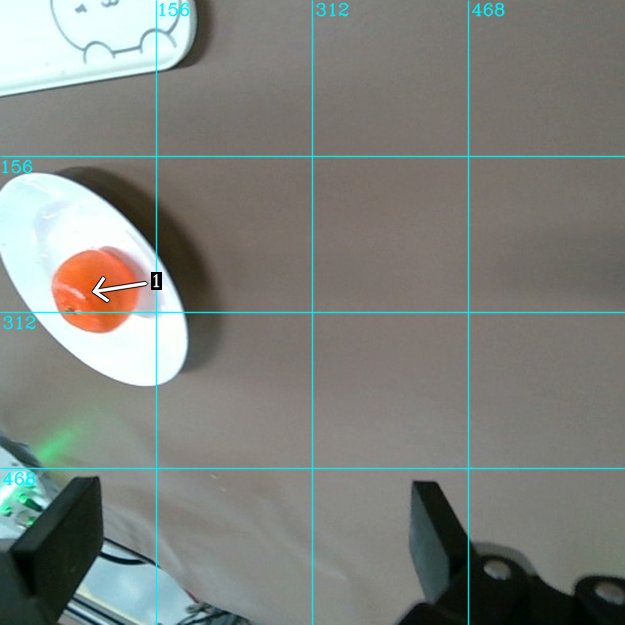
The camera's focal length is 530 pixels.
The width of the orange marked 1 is 7.3 cm.
